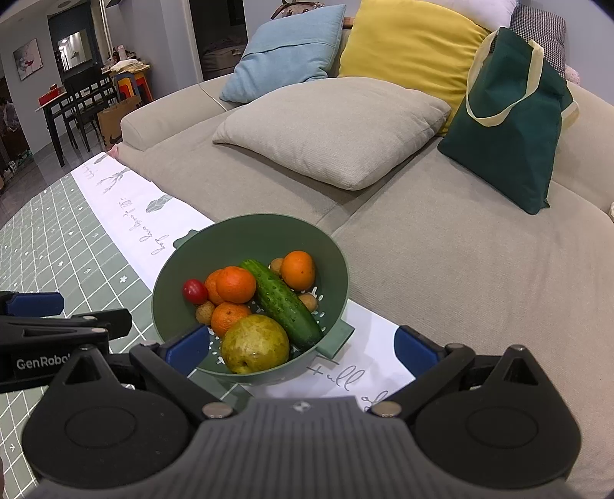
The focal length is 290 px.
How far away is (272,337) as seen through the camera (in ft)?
0.789

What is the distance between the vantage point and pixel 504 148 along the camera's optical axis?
367 mm

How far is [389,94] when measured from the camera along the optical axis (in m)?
0.543

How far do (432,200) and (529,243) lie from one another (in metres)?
0.178

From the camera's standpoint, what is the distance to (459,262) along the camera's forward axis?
34.2 cm

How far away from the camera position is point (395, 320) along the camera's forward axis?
0.300 meters

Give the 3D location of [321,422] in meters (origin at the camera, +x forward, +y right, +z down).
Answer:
(0.052, 0.004, 0.033)

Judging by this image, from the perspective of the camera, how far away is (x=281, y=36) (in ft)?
2.630

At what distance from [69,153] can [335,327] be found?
3.762 meters

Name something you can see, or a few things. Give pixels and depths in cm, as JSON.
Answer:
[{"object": "cucumber", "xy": [286, 303], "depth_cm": 28.1}, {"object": "green colander bowl", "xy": [253, 230], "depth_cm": 33.3}, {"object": "beige sofa", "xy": [441, 246], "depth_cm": 36.4}, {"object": "dark green tote bag", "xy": [510, 127], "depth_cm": 33.4}, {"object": "yellow-green pear", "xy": [255, 344], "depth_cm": 23.1}, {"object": "cherry tomato", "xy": [195, 291], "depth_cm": 29.7}]

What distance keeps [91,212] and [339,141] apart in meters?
0.568

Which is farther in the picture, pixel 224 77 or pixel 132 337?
pixel 224 77

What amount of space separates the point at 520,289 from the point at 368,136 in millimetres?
338

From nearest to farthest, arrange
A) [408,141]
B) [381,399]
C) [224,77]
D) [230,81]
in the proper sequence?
[381,399], [408,141], [230,81], [224,77]

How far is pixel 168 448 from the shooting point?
1.63 inches

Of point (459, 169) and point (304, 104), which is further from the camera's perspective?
point (304, 104)

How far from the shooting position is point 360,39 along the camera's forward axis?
64.7 centimetres

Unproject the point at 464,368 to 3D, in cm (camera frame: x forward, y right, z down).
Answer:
(6.9, 4.6, 3.1)
